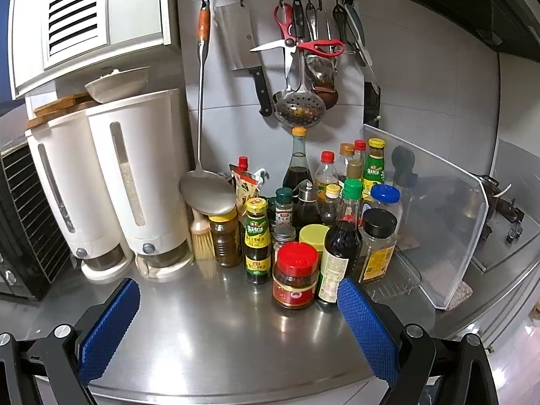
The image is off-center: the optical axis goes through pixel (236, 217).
Report the vector from the camera to the red-lidded jar as three numbers in cm, with axes x right, y down, z forward.
Answer: (9.7, 10.1, 38.7)
